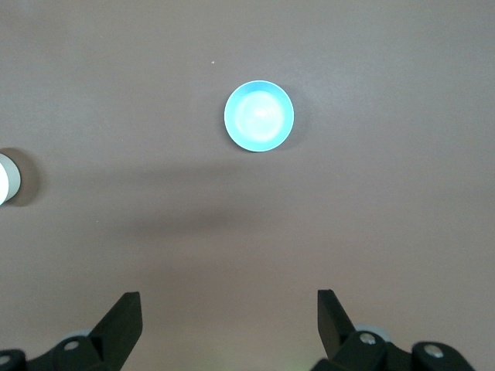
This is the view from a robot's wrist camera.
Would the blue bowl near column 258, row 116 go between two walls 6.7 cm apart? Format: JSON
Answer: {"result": false}
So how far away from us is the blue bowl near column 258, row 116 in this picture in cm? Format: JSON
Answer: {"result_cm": 54.9}
